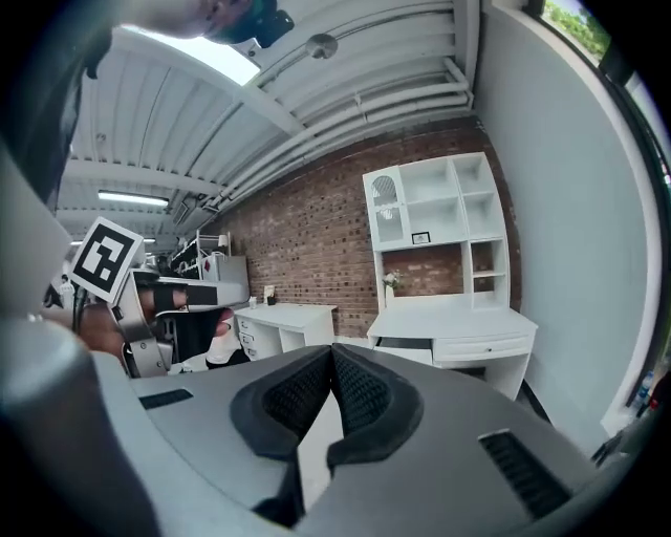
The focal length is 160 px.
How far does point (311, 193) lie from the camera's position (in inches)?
70.49

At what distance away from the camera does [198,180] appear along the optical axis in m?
1.94

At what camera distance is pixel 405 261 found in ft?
4.51

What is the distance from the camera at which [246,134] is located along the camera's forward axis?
145.3 centimetres

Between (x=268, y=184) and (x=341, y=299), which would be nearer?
(x=341, y=299)

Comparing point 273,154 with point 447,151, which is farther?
point 273,154

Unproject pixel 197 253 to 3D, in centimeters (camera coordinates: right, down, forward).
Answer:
(-216.5, -18.6, 203.3)

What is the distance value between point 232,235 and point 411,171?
2.91 m

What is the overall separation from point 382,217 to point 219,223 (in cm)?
326.3

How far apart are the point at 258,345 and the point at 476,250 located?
2361 millimetres

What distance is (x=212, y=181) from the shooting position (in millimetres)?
2149

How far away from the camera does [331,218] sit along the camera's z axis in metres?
1.69

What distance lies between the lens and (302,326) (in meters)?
1.19

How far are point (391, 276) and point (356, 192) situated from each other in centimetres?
92.4

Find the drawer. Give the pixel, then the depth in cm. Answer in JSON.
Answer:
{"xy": [411, 350], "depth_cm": 83.2}

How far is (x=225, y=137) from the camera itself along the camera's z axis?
1.39 m

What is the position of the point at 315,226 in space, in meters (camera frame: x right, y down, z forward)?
(-0.230, -0.451, 1.786)
